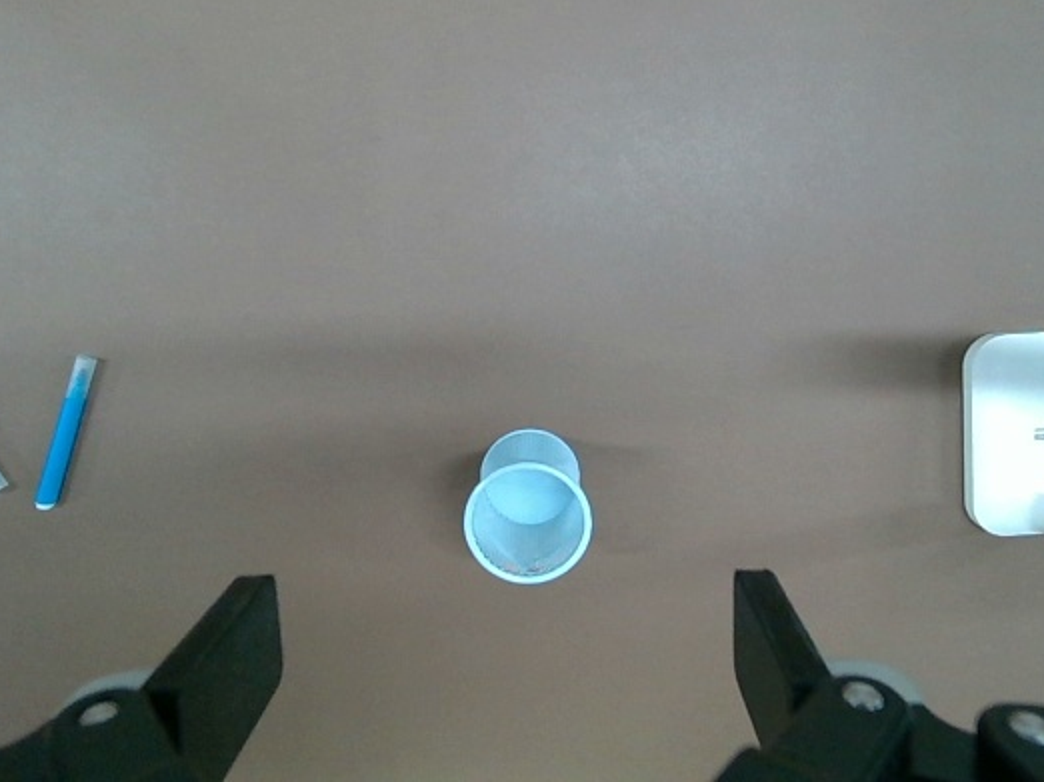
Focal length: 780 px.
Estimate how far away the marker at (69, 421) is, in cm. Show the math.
Physical size ≈ 13.3 cm
Opposite edges: (44, 508), (88, 356)
Size in pixels = √((88 − 44)² + (508 − 356)²) = 158 px
Distance = focal length × physical size ÷ size in pixels = 780 × 13.3 ÷ 158 = 65.7 cm
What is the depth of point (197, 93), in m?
0.611
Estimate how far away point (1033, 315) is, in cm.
63.2
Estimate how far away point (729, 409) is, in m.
0.640
